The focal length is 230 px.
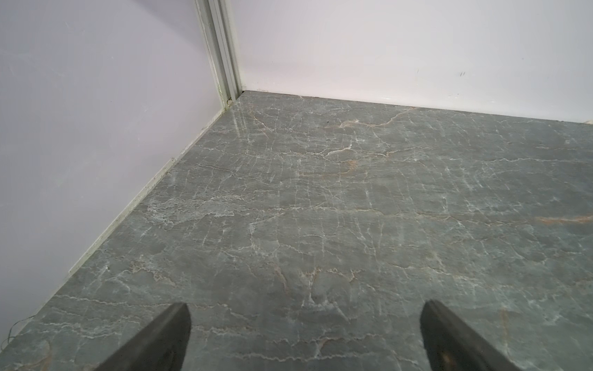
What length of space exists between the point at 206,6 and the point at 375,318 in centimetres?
45.8

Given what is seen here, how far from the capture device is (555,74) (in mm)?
323

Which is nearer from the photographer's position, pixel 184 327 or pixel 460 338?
pixel 460 338

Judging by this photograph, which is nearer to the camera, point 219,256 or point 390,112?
point 219,256

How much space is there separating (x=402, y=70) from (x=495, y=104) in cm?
15.4

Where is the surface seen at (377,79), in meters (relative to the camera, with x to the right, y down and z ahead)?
(0.138, -0.169, 0.395)

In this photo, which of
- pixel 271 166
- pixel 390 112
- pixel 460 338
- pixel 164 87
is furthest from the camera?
pixel 390 112

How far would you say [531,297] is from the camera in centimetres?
17.5

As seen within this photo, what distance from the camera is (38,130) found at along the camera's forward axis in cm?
21.8

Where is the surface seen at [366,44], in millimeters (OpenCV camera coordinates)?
(111, -210, 368)

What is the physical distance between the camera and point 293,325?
0.17m

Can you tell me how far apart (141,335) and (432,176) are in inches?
11.36

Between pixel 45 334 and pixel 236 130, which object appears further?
pixel 236 130

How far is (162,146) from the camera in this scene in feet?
1.14

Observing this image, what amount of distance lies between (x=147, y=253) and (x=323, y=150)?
22.3 cm

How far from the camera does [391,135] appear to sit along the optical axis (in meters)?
0.33

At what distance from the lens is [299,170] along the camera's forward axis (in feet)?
0.94

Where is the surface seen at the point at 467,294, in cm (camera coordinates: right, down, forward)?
(13.3, 7.9, 18.0)

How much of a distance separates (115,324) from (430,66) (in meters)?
0.48

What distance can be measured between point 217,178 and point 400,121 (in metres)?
0.27

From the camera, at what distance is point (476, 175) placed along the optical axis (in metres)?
0.27

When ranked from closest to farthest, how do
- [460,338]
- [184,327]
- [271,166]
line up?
[460,338] < [184,327] < [271,166]

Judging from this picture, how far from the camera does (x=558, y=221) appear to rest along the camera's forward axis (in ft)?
0.72
